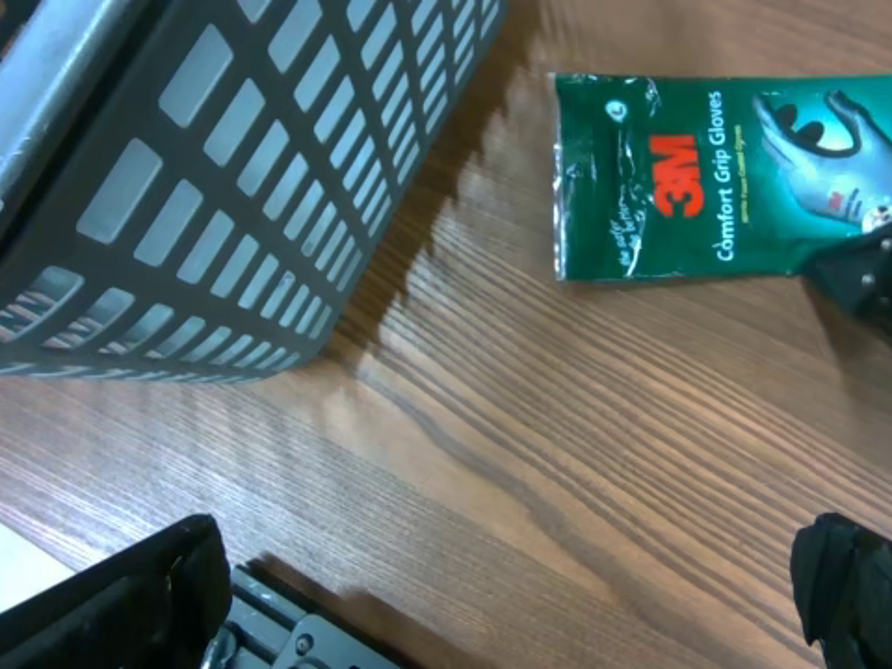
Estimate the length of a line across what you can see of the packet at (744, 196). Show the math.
Physical span ≈ 12.9 cm
Endpoints: (744, 78), (744, 274)
Span in the image = 274 − 78 = 196 px
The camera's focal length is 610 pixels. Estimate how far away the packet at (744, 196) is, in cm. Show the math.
Distance from the camera = focal length × physical span / span in the image = 610 × 12.9 / 196 = 40.1 cm
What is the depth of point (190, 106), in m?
0.159
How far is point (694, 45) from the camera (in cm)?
42.5
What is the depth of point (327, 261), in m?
0.300
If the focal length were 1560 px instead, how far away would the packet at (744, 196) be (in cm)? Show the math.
Distance from the camera = focal length × physical span / span in the image = 1560 × 12.9 / 196 = 102.7 cm
